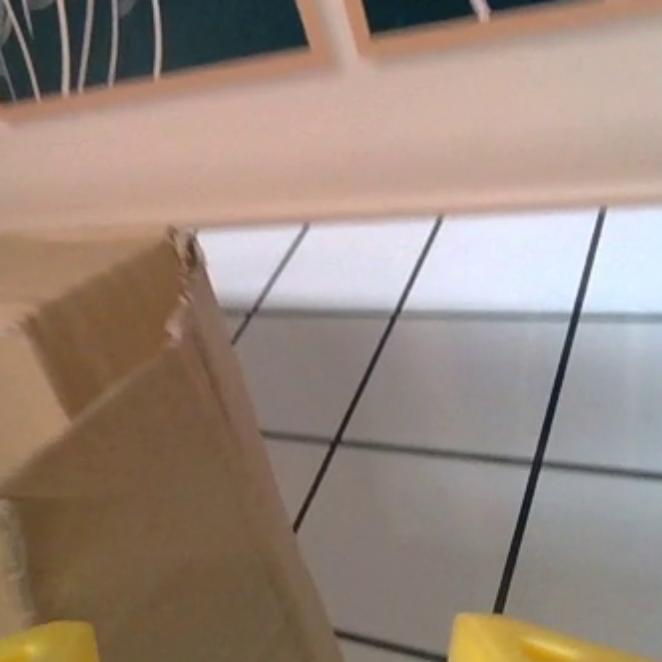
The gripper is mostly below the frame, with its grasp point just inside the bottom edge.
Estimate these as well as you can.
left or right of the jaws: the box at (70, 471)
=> left
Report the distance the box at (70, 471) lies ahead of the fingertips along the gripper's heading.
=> 4.2 centimetres
